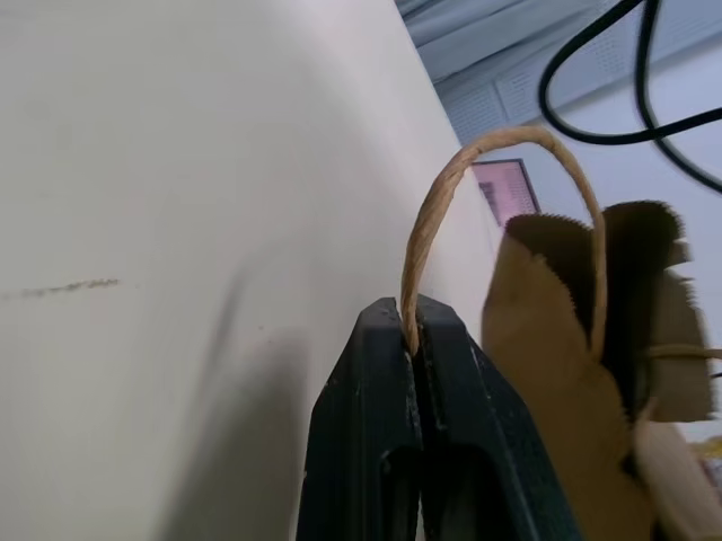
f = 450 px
Question: Which object lies further away from the lens, the spot at pixel [466, 386] or the spot at pixel [108, 280]? Answer in JSON.
Answer: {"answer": "spot at pixel [108, 280]"}

Question: How far away from the viewer does the spot at pixel [168, 460] sit? I need it in m. Answer in JSON.
Answer: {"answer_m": 0.084}

Question: I'm wondering how far the spot at pixel [168, 460] is from the spot at pixel [108, 280]. I need it in m. Answer in JSON.
Answer: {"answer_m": 0.037}

Question: Please estimate how far the spot at pixel [41, 292] lies from the spot at pixel [385, 399]. I need it in m. Answer in JSON.
Answer: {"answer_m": 0.063}

Question: The spot at pixel [466, 386] is how far from the spot at pixel [519, 424]? I need it in m. Answer in JSON.
Answer: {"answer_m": 0.009}

Question: How much distance separates the camera from the spot at pixel [385, 399]? I need it in m. Answer in JSON.
Answer: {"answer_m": 0.064}

Question: Check whether the distance from the camera to the spot at pixel [41, 292] is below 0.06 m. Answer in JSON.
Answer: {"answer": false}

Question: How far from the camera would you say the spot at pixel [448, 360] is? I need it in m. Answer in JSON.
Answer: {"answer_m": 0.070}

